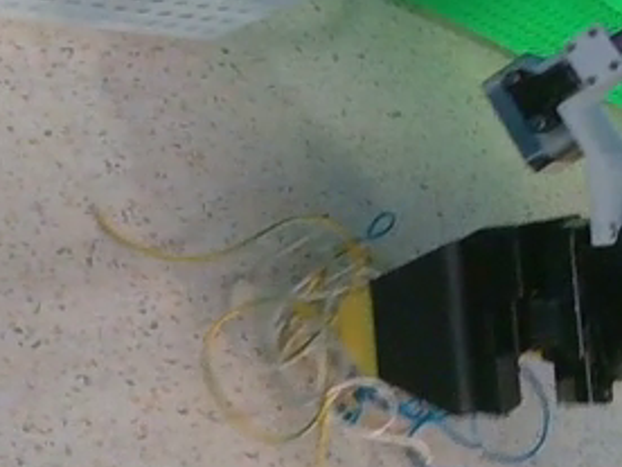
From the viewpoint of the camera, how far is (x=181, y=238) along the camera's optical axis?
1.231ft

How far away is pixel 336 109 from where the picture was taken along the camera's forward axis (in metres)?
0.462

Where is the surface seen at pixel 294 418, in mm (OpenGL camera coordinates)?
(-7, -77, -373)

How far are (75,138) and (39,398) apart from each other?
10.9cm

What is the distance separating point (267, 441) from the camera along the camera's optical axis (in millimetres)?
361

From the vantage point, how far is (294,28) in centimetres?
46.7

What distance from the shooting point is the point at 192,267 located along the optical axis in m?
0.373

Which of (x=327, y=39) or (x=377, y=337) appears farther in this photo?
(x=327, y=39)

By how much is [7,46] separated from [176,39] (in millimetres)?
84

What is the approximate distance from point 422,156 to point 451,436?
152 millimetres

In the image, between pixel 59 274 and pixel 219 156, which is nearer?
pixel 59 274

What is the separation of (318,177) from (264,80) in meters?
0.056

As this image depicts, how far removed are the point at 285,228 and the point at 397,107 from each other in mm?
121

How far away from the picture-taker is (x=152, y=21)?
0.380m

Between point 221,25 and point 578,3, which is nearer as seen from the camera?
point 221,25

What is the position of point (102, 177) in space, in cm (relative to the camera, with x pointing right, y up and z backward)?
(-8.7, 2.4, -36.5)

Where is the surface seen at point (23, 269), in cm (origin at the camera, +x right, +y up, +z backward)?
(-10.8, -1.3, -33.0)

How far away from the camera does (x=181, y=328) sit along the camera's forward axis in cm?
35.9

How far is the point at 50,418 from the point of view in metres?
0.315

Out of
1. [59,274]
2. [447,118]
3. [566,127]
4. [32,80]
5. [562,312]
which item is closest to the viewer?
[562,312]

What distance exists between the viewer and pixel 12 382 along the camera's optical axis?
31.3cm

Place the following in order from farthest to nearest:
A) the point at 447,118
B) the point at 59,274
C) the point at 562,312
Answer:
the point at 447,118 > the point at 59,274 > the point at 562,312

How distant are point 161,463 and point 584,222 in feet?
0.581
